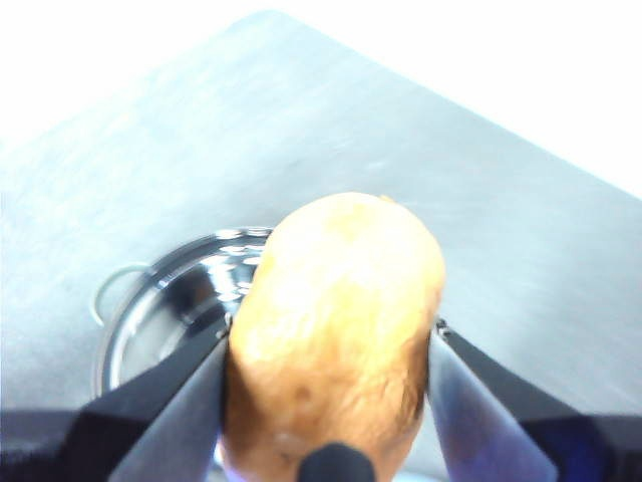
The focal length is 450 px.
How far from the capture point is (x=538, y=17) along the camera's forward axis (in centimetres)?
58.3

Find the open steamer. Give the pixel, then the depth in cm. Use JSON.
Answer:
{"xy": [162, 312], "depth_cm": 42.5}

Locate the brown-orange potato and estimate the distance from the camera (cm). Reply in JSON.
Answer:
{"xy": [336, 282], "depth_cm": 12.4}

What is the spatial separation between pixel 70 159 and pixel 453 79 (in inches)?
23.69

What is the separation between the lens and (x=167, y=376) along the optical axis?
0.329 feet

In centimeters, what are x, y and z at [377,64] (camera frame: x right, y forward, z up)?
(8.2, 76.2, 29.4)

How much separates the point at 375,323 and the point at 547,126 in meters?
0.664

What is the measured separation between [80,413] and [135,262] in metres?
0.532

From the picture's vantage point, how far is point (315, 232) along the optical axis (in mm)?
138

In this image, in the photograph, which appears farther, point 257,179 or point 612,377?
point 257,179

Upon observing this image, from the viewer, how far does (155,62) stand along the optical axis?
770mm

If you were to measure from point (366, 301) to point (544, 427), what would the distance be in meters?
0.052

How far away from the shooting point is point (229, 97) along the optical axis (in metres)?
0.724

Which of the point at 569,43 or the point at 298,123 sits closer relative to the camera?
the point at 569,43

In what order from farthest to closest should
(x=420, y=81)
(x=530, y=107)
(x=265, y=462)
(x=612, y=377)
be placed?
(x=420, y=81)
(x=530, y=107)
(x=612, y=377)
(x=265, y=462)

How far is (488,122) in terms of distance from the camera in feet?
2.257

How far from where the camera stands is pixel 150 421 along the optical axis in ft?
0.299

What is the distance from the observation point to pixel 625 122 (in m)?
0.589

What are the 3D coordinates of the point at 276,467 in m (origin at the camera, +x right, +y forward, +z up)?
(-0.015, 0.125, -0.063)
